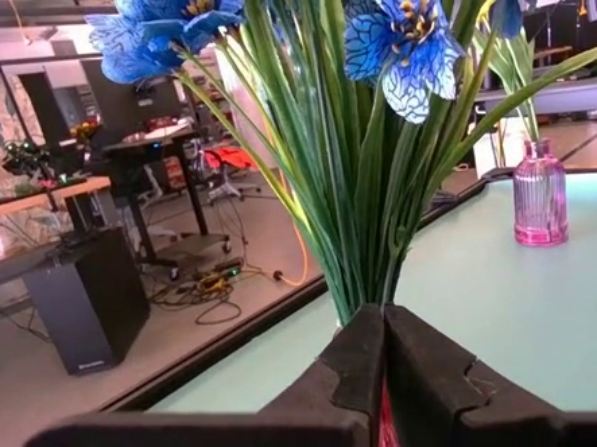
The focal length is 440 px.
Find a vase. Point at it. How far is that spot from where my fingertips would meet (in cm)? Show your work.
Where the fingertips would meet: pixel (383, 322), depth ≈ 11.0 cm
Vase: pixel (538, 174), depth ≈ 52.7 cm
Forward = object depth − fingertip depth = 52.7 − 11.0 = 41.7 cm
Right of the fingertips ≈ 22.7 cm
Down from the fingertips ≈ -10.7 cm
Total distance = √(forward² + right² + down²) = √(41.7² + 22.7² + (-10.7)²) = 48.7 cm
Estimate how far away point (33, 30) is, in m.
3.246
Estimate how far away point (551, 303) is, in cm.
41.9
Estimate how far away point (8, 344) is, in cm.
265.0
